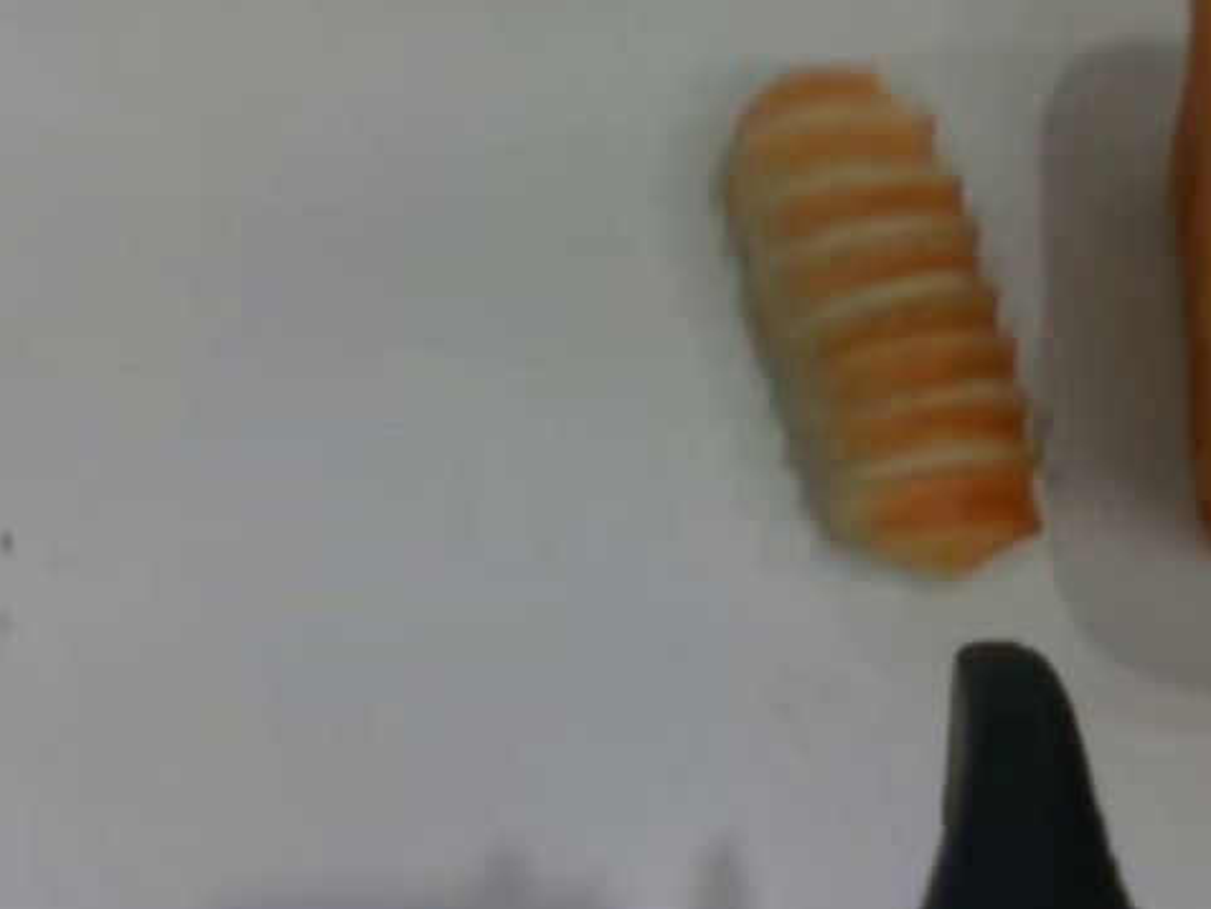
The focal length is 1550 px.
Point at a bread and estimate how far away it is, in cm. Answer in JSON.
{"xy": [889, 359], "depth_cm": 35.3}
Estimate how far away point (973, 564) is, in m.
0.358
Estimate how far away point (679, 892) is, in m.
0.334
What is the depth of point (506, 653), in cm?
35.1
